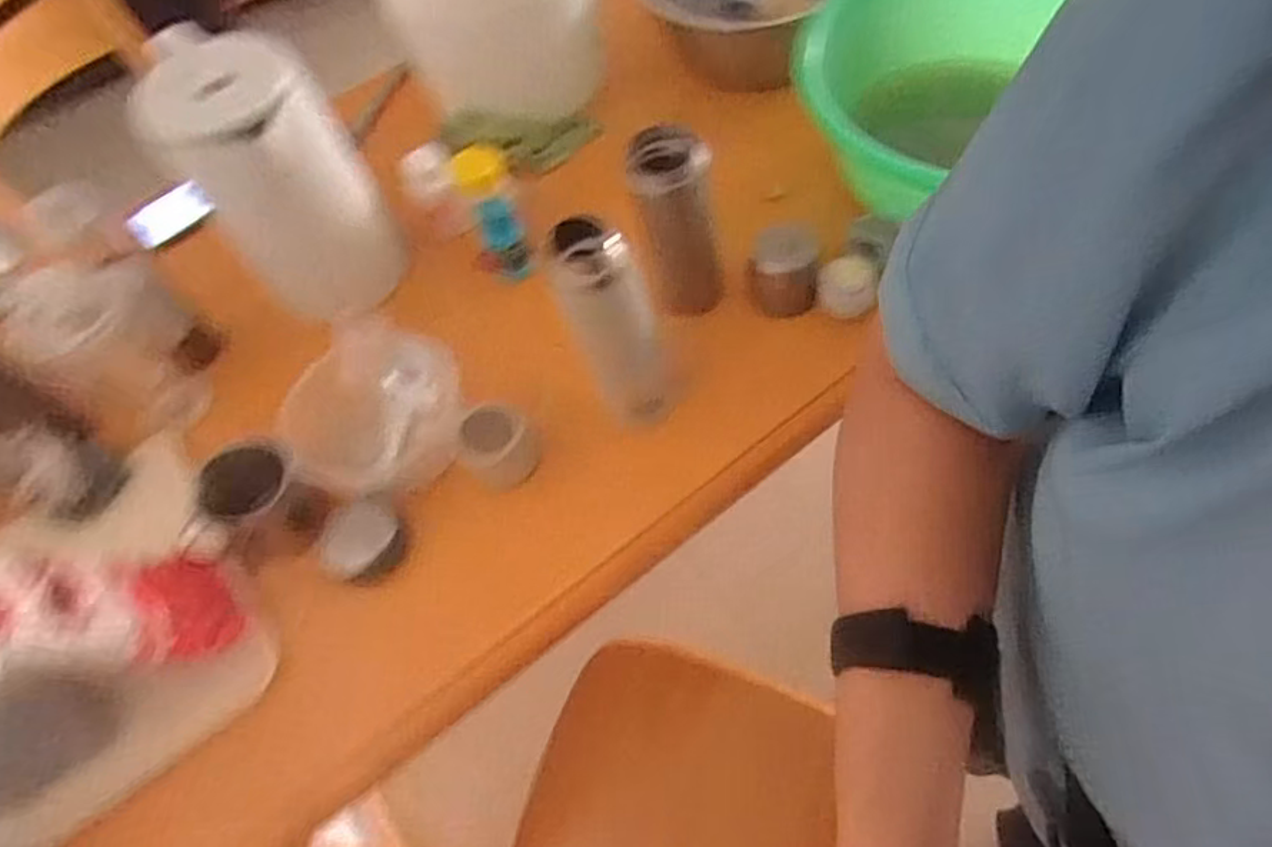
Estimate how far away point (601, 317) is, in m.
0.665
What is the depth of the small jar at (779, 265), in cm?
80.9
